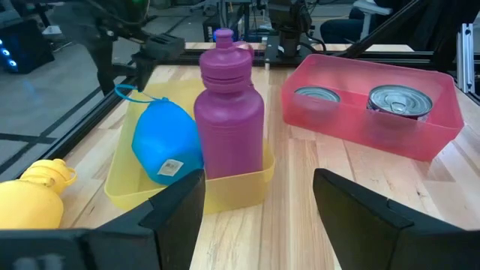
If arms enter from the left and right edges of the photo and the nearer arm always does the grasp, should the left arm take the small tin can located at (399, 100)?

no

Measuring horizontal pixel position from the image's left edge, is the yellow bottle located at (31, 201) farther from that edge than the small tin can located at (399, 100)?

no

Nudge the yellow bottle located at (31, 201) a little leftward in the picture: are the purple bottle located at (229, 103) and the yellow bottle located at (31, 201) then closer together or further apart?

further apart

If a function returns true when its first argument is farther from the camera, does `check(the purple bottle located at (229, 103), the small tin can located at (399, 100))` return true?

no

